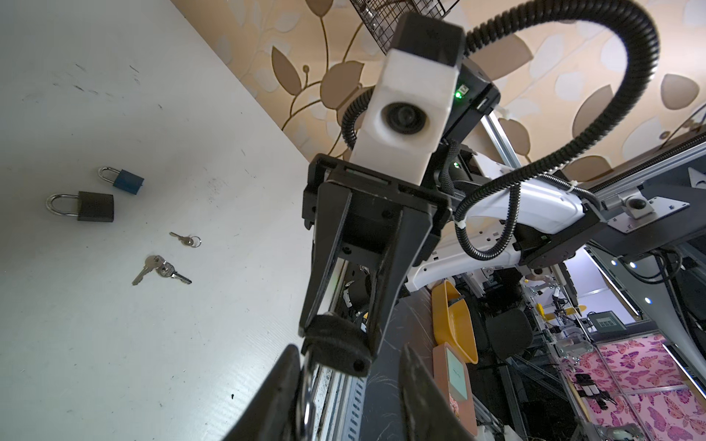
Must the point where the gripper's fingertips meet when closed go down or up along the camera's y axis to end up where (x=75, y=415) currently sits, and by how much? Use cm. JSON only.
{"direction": "down", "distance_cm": 10.8}

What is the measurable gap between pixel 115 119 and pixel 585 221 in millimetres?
666

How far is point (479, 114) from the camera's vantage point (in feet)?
0.677

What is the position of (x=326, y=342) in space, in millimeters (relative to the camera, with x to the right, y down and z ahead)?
(-12, 52, 112)

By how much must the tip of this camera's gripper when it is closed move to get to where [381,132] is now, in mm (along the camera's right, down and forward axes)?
(14, -89, 21)

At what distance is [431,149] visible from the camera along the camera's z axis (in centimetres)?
11.4

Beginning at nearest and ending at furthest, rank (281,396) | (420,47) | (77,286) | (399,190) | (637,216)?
(281,396) → (420,47) → (399,190) → (77,286) → (637,216)

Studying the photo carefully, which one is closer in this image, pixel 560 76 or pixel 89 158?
pixel 89 158

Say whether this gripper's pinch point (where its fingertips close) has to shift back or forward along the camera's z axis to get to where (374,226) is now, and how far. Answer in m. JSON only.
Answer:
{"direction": "forward", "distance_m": 0.070}

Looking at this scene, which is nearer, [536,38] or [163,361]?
[163,361]

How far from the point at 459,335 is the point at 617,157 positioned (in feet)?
2.064

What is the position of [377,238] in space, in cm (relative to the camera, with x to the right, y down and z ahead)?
(1.7, 1.2, 16.7)

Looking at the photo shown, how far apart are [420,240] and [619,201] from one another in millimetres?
769

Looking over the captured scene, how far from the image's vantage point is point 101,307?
253 mm

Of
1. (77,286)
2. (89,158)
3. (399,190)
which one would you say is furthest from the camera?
(89,158)

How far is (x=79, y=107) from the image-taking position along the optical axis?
31.9 cm

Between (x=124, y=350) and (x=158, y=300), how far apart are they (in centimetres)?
5.3

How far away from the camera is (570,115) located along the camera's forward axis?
0.557m

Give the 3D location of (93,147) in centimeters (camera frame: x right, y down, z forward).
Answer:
(-32.8, -8.6, 31.0)

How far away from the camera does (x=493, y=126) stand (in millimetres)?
573

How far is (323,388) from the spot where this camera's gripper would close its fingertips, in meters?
0.371

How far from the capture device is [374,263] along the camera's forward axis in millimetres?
162

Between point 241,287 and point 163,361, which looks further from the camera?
point 241,287

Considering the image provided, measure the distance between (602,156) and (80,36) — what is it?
3.367 ft

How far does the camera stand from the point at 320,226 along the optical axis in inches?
5.60

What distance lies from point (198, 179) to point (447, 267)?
44.4 cm

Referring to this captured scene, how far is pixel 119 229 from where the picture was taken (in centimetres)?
29.3
